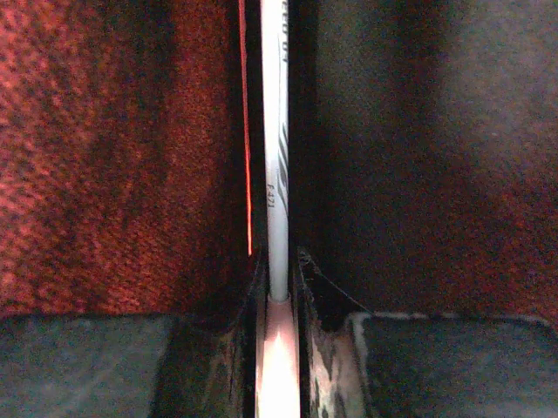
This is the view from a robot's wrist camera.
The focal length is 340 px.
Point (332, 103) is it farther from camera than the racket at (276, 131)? Yep
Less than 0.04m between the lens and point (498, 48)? Nope
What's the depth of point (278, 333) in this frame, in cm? Approximately 12cm.
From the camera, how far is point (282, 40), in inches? Looks like 4in.
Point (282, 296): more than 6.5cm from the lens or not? Yep
